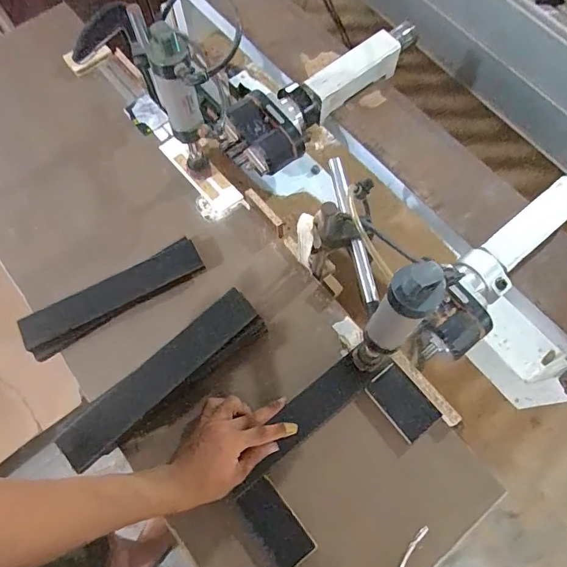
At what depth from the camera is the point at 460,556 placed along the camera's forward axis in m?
1.36

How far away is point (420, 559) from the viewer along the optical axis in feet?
1.89

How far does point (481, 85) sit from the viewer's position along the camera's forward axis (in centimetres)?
142.8

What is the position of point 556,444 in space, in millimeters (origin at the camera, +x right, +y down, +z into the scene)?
(896, 528, 1434)

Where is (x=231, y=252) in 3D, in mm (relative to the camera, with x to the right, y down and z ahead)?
(-83, -50, 693)

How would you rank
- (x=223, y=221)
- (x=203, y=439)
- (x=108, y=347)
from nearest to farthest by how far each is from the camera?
1. (x=203, y=439)
2. (x=108, y=347)
3. (x=223, y=221)

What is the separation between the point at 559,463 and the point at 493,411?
0.24 meters

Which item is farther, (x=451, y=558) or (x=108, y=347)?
(x=451, y=558)

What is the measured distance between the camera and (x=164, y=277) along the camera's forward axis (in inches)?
26.94

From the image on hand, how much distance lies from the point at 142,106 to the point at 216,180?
0.22 meters

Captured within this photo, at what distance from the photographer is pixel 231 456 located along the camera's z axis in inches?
21.86

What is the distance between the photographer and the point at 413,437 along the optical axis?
0.61 metres

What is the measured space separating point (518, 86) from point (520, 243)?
92.0 centimetres

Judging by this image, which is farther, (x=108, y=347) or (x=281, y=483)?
(x=108, y=347)

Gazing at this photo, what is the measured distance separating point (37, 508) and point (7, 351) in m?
1.26

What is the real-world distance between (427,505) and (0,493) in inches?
19.88

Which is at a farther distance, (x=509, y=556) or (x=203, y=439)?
(x=509, y=556)

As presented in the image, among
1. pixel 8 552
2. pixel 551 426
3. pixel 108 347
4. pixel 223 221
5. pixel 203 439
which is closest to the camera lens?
pixel 8 552

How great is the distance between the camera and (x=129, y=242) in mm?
785

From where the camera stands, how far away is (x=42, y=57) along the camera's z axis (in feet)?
3.20

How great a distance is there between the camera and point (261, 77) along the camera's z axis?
1231 millimetres

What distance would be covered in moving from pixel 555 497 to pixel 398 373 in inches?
44.91

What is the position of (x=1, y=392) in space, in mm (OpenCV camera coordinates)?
(-938, 362, 1452)
